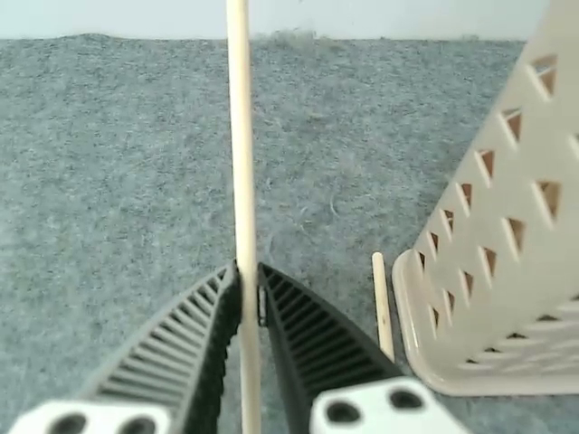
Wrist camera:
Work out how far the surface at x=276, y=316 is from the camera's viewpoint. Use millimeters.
about 102 mm
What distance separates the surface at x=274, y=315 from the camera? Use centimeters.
about 10.3 cm
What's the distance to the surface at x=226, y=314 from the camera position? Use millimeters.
about 106 mm
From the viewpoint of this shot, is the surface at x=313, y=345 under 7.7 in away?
yes
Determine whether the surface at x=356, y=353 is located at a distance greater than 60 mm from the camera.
yes
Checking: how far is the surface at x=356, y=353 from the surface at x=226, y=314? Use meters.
about 0.036 m
